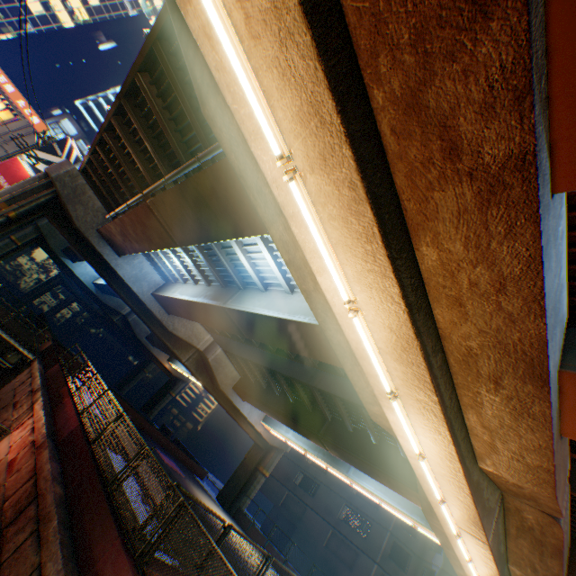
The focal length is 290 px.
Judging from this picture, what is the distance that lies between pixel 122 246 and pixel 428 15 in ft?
62.2

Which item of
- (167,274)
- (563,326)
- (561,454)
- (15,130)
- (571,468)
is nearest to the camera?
(563,326)

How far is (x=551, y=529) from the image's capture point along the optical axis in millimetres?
8453

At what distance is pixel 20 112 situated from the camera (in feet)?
81.7

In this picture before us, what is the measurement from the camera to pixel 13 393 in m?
15.9

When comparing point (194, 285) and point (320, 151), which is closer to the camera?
point (320, 151)

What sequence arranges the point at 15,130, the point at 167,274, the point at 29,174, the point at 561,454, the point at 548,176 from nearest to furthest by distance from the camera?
the point at 548,176 → the point at 561,454 → the point at 167,274 → the point at 15,130 → the point at 29,174

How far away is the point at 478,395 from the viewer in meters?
5.42

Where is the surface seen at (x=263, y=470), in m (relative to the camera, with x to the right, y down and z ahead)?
(-2.57, 18.95, 29.95)

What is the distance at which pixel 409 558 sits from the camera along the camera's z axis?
96.4 ft

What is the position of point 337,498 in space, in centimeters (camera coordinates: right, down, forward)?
(599, 2520, 3453)

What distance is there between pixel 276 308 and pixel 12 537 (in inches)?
364

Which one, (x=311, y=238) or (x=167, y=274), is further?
(x=167, y=274)

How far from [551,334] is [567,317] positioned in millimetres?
2272

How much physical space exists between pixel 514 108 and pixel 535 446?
5.93 meters

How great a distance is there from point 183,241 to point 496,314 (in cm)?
1053

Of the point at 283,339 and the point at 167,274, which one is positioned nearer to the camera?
the point at 283,339

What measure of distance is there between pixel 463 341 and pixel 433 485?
17.7ft

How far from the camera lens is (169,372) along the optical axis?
49.9 meters

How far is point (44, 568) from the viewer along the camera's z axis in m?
5.74

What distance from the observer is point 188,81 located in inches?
320

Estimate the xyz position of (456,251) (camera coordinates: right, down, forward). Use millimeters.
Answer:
(2250, -486, 3840)

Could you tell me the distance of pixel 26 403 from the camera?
13.7 m
